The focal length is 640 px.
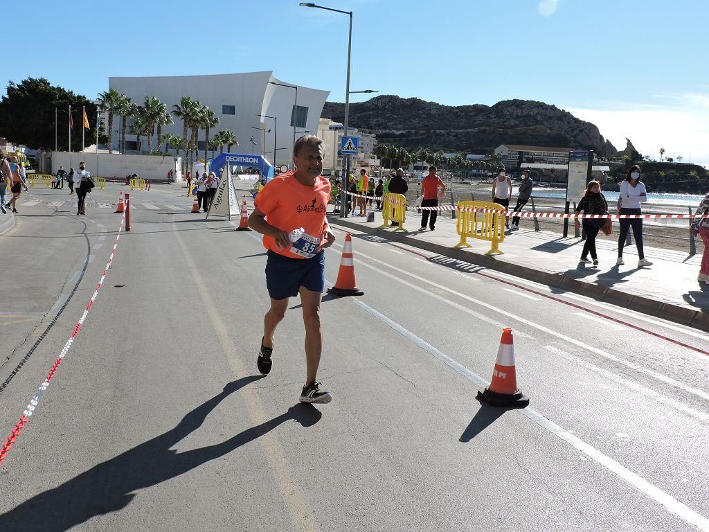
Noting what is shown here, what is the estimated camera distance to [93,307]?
804 cm

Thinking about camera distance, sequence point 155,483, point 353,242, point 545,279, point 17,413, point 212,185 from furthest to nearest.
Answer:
point 212,185 → point 353,242 → point 545,279 → point 17,413 → point 155,483

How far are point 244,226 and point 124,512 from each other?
16.8 m

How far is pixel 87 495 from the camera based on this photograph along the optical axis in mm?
3361

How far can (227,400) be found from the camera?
489 centimetres

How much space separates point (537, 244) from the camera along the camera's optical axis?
55.4 feet

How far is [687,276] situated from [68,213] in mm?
21059

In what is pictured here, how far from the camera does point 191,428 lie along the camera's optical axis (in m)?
4.31

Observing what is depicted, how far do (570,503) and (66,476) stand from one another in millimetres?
2758

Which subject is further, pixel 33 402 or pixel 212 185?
pixel 212 185

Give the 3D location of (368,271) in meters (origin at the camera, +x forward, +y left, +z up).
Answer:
(11.90, -0.26, -0.11)

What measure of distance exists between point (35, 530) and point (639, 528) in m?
2.92

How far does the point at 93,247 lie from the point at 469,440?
1207cm

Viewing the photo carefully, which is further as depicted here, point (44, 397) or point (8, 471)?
point (44, 397)

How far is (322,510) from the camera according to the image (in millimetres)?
3289

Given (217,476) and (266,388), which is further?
(266,388)

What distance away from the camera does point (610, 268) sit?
41.3 feet

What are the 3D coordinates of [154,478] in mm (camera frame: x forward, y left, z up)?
(3578, 1114, -1180)

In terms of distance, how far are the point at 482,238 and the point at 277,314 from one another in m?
10.6

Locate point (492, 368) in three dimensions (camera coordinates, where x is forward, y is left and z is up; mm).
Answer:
(5934, -1274, -948)

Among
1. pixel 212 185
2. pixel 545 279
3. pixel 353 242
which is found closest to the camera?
pixel 545 279

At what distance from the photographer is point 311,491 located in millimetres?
3477

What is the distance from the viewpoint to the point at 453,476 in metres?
3.71
